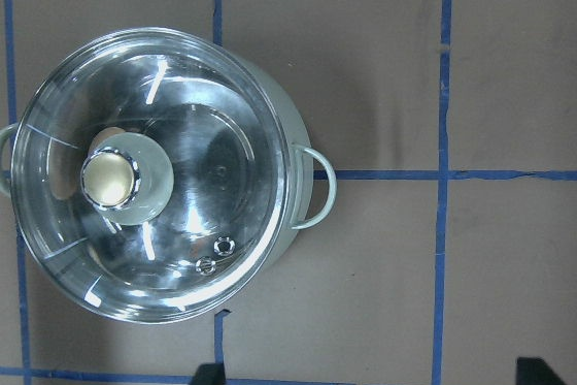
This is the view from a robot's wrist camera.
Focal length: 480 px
Query: If the lid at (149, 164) were nudged slightly to the left from the camera's view, would the lid and the pot handle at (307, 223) end up further apart or closer together?
Result: further apart
Query: Looking from the camera, on which side of the pot handle would you fail to find the lid, left or right?
Result: right
Query: Plotting raw top-origin pixel (x, y) centers on a standard y-up chart, which point sits nearer the chart's bottom, the pot handle or the lid?
Result: the lid
